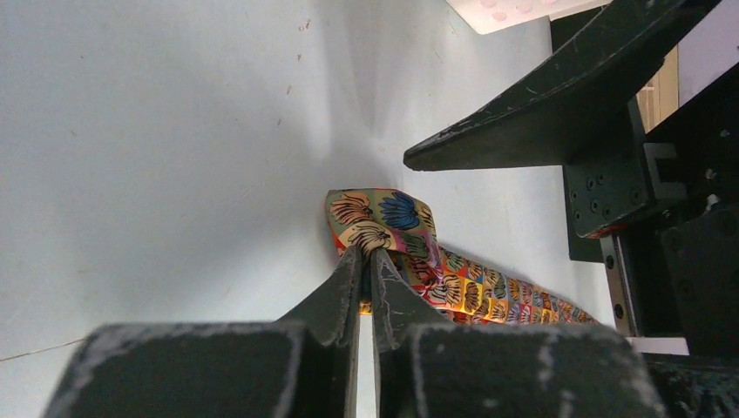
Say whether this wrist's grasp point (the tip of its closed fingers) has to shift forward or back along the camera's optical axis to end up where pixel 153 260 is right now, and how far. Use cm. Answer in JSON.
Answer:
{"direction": "back", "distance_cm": 3.4}

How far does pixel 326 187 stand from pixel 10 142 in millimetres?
100

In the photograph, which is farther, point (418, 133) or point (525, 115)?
point (418, 133)

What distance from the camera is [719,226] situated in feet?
0.320

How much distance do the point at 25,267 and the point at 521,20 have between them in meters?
0.264

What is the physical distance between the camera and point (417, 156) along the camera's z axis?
0.168 m

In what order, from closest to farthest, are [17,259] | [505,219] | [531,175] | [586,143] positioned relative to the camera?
[17,259], [586,143], [505,219], [531,175]

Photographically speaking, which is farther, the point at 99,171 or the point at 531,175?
the point at 531,175

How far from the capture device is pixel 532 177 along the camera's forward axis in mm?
328

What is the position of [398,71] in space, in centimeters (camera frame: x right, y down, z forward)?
(1.4, -7.4, 19.9)

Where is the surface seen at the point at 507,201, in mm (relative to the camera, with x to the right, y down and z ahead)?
(106, -7, 292)

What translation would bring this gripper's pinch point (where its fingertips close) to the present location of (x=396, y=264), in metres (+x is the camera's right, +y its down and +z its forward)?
(0.012, 0.004, 0.001)

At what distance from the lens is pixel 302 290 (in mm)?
155

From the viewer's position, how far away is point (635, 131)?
131 mm

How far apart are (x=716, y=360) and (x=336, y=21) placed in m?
0.174

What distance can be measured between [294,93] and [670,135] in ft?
0.460

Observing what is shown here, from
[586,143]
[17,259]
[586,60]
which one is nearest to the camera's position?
[17,259]

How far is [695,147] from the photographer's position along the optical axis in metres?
0.122

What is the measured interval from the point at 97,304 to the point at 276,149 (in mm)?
77

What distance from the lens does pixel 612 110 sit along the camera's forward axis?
137 millimetres

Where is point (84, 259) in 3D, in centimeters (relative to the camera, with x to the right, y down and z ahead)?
(-8.0, 1.4, 10.3)

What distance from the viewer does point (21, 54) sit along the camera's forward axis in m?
0.094

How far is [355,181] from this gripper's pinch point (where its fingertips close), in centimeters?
4.2

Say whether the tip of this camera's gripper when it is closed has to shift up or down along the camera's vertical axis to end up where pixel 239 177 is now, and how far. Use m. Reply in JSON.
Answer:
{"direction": "up", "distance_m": 0.030}

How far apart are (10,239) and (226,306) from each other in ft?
0.200

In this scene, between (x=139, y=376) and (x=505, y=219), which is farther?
(x=505, y=219)

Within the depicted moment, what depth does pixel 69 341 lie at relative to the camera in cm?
10.0
